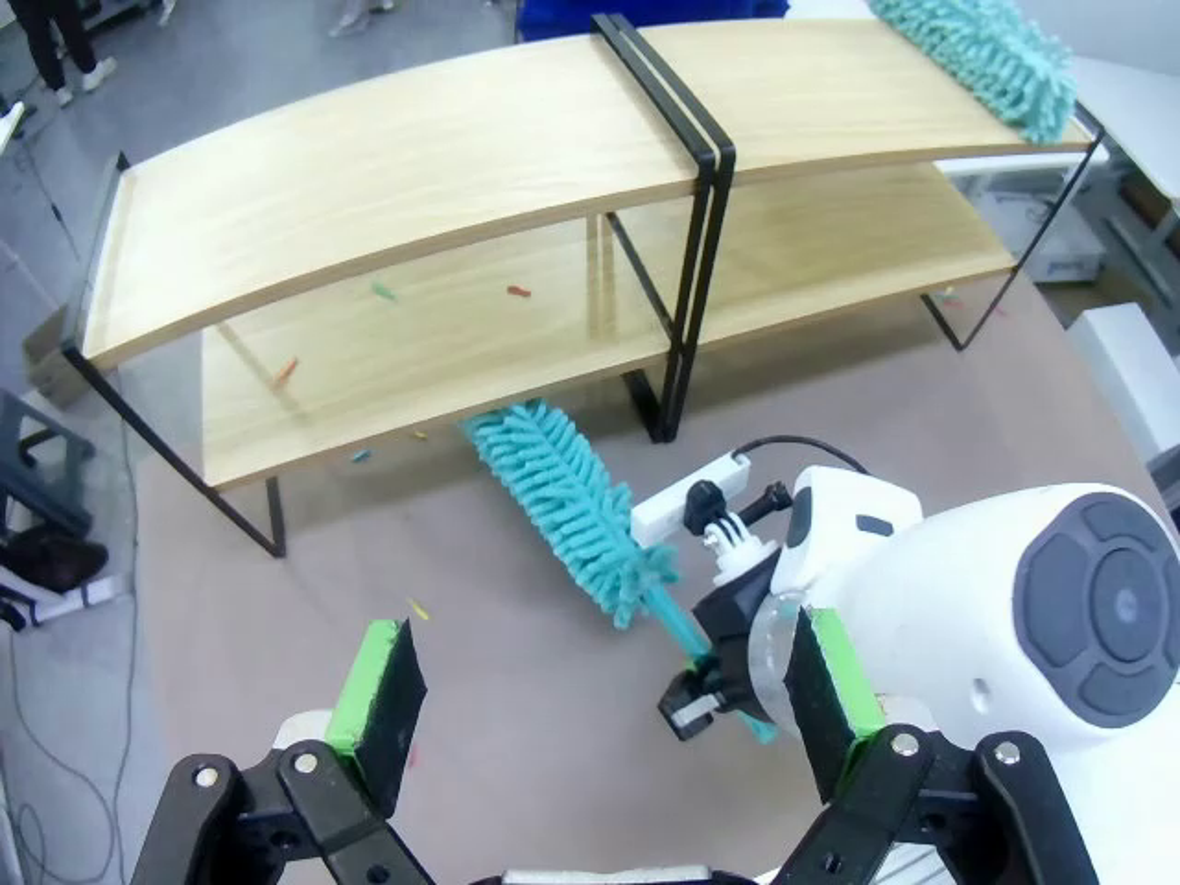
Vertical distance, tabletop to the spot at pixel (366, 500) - 0.0 cm.
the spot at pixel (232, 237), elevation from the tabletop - 33.9 cm.
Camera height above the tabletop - 61.0 cm.
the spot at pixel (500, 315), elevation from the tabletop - 15.9 cm.
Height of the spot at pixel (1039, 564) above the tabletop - 46.5 cm.
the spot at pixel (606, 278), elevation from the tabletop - 15.8 cm.
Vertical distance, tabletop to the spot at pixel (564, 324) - 15.9 cm.
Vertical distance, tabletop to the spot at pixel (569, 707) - 0.0 cm.
